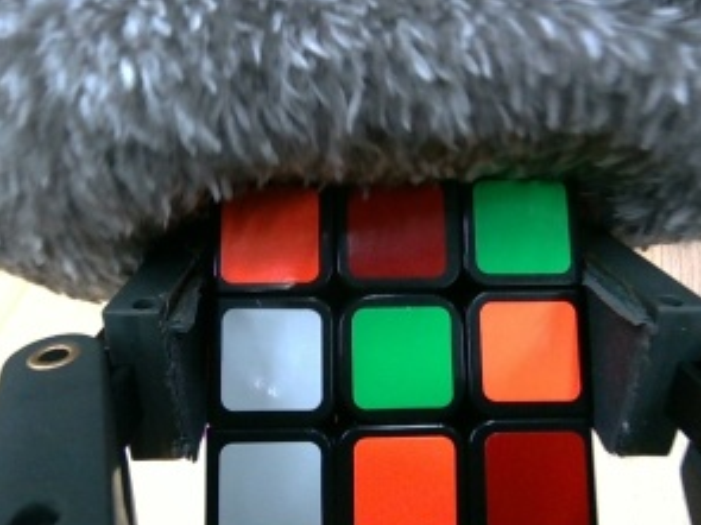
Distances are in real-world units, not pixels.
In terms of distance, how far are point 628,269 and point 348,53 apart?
0.053 metres

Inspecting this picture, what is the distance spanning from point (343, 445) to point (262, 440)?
0.040ft

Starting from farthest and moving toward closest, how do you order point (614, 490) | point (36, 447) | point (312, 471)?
point (614, 490)
point (312, 471)
point (36, 447)

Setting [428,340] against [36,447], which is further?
[428,340]

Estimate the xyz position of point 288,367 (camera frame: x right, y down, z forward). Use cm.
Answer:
(-0.9, 1.6, 7.8)

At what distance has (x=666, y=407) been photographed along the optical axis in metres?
0.074

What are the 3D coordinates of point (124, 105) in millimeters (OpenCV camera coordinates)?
(-31, -22, 71)

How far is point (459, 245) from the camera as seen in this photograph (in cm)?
8.1

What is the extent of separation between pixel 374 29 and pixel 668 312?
0.054 metres

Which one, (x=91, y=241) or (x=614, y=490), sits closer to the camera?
(x=91, y=241)

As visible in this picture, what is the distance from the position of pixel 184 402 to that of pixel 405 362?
34 millimetres

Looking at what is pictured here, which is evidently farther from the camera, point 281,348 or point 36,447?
point 281,348

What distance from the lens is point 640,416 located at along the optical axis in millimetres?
74

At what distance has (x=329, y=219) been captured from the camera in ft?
0.267

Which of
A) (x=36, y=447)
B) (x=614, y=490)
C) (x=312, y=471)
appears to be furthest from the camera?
(x=614, y=490)

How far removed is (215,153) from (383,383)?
1.67 inches

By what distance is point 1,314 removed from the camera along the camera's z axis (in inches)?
9.88

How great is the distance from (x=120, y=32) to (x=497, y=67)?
5.2cm

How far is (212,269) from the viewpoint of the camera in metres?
0.082

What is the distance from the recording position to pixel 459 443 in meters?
0.078

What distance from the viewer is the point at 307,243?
8.1 cm

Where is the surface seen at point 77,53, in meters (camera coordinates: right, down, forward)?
(-0.038, -0.029, 0.070)

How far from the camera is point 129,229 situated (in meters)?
0.077
